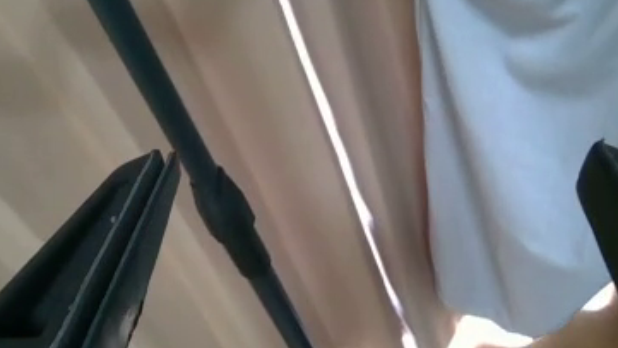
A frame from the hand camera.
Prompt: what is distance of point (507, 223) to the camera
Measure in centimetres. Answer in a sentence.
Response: The estimated depth of point (507, 223) from the camera is 60.0 cm.

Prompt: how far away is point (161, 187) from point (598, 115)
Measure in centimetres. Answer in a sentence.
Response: The segment joining point (598, 115) and point (161, 187) has a length of 46.1 cm.

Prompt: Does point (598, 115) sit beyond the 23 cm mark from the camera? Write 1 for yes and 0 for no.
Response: 1

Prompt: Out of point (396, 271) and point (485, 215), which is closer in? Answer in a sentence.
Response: Between point (396, 271) and point (485, 215), the one closer to the camera is point (485, 215).

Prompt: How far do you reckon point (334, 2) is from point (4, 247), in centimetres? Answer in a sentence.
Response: A straight line from point (334, 2) to point (4, 247) would be 54.1 cm long.

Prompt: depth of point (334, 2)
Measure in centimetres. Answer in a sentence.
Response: Point (334, 2) has a depth from the camera of 61.7 cm.

